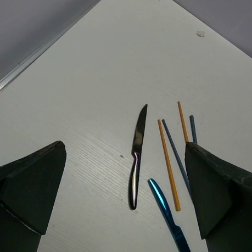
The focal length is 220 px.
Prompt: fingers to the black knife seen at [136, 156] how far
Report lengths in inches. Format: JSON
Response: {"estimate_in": 11.0}

